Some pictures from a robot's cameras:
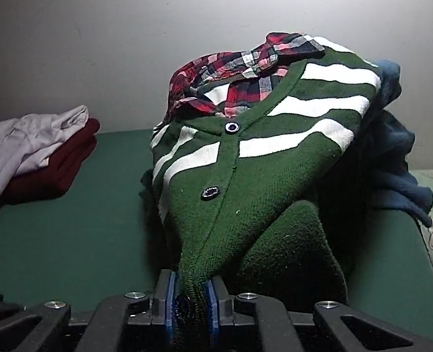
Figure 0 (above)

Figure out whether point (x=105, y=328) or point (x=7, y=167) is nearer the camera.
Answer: point (x=105, y=328)
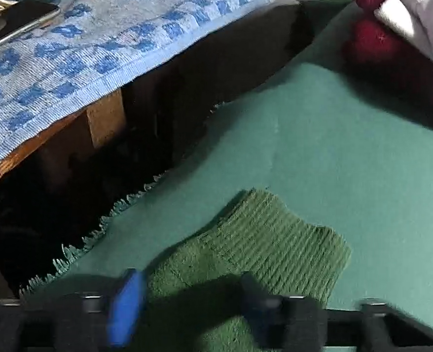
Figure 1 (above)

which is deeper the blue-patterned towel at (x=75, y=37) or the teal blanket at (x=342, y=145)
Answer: blue-patterned towel
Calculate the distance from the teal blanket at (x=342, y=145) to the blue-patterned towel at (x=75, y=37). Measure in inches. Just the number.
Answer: 10.7
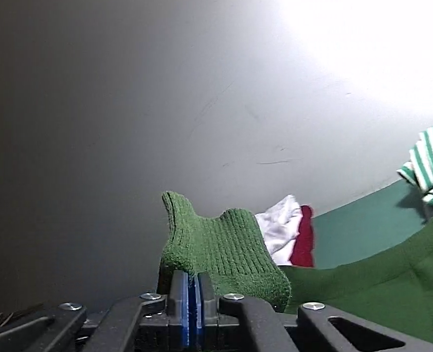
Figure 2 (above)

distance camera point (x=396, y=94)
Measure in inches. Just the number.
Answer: 22.1
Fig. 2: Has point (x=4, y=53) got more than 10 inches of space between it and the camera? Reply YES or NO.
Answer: YES.
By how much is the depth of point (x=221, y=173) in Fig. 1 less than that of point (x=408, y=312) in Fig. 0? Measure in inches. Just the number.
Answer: 2.5
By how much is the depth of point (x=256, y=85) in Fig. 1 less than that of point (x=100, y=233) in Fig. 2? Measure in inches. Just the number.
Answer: 7.5
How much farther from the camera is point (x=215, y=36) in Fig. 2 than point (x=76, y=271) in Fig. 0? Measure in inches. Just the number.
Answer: 8.2
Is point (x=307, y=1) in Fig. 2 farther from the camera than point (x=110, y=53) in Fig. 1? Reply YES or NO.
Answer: YES.
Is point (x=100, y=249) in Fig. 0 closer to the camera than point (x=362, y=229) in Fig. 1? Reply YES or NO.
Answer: NO.
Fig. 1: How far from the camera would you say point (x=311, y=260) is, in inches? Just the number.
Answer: 7.0
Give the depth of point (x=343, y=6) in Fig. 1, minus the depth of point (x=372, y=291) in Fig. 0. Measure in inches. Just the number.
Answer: 6.5
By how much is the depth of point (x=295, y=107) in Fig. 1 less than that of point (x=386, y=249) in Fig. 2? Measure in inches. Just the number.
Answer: 6.8
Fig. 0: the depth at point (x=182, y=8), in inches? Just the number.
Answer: 23.8
